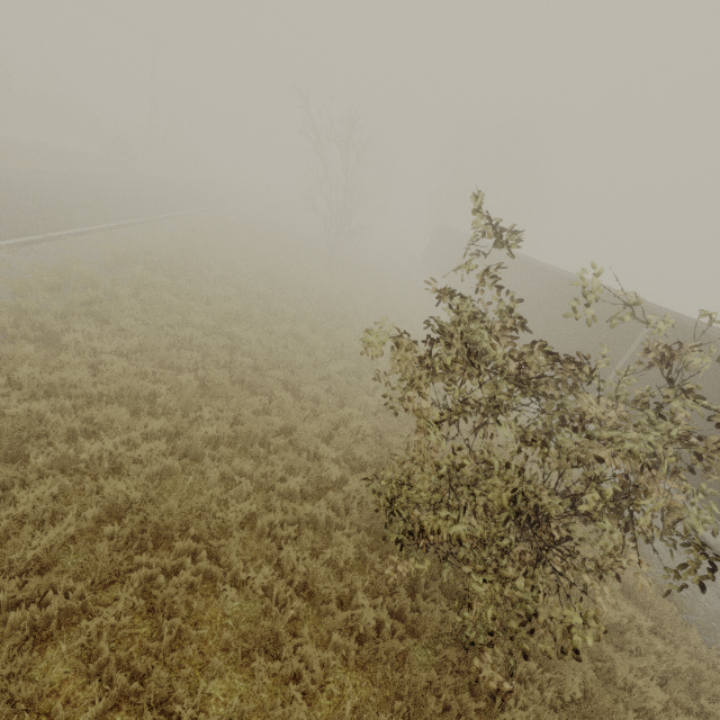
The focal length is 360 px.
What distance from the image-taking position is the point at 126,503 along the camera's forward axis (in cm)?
553

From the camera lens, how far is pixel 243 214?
1257 inches

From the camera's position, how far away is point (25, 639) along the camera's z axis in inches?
154

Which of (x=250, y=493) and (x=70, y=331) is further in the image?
(x=70, y=331)

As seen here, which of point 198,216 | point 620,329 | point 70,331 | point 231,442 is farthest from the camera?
point 198,216

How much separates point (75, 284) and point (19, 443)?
685 centimetres

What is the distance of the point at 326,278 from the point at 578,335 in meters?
14.1

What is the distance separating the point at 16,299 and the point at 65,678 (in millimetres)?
8610

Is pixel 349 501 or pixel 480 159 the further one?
pixel 480 159

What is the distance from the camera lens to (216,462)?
22.3 feet

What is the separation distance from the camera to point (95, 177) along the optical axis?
23.8 metres

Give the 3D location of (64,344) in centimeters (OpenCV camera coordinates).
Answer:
(-691, -36, 843)

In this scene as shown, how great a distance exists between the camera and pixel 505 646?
5.63 m

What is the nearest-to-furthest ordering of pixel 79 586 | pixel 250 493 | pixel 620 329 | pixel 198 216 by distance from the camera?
pixel 79 586 < pixel 250 493 < pixel 620 329 < pixel 198 216

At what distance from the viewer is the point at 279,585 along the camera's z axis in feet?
16.7

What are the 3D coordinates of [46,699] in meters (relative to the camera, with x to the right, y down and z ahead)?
(-3.20, 3.46, 3.67)

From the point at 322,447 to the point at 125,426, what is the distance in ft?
12.4

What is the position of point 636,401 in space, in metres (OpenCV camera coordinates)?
(3.42, 0.51, 4.46)

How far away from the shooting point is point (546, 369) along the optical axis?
4914 mm

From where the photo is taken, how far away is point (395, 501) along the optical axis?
4.68m

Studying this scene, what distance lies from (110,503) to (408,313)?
1791 centimetres

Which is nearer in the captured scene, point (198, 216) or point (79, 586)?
point (79, 586)
